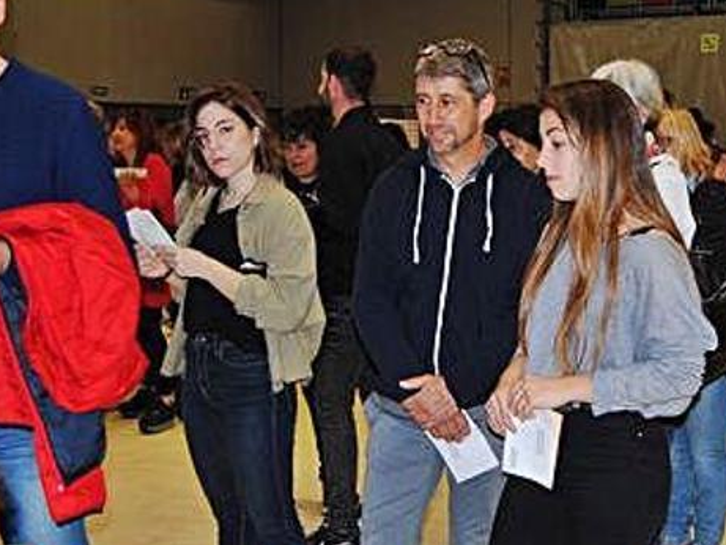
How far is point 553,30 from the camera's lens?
1830 cm

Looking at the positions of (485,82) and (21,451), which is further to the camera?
(485,82)

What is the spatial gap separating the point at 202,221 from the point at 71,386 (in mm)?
1641

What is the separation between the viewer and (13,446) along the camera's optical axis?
7.93ft

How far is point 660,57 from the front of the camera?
57.1ft

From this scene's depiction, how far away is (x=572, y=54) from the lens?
1810 cm

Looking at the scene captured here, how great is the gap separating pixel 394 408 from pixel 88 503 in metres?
1.05

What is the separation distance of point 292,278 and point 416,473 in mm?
696

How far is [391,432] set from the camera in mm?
3350

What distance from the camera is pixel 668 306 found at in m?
2.82

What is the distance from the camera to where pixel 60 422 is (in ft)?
7.85

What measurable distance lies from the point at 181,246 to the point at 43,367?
1505 mm

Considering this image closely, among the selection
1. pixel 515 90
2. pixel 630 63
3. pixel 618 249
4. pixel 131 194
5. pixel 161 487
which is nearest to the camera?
pixel 618 249

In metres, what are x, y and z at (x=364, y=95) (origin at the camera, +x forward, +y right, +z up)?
(5.26, 0.01, 0.66)

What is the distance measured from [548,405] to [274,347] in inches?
41.4

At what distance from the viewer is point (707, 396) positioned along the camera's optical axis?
4.71 metres

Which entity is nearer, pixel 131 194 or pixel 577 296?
pixel 577 296

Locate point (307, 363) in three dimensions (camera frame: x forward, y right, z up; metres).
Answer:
(3.72, -0.14, -0.24)

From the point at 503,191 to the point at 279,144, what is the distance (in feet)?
3.02

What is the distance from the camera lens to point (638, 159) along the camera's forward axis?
291 cm

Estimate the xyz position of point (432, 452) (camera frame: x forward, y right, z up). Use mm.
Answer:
(3352, 164, -426)

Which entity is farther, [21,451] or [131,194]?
[131,194]

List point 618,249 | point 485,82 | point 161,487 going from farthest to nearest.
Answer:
1. point 161,487
2. point 485,82
3. point 618,249
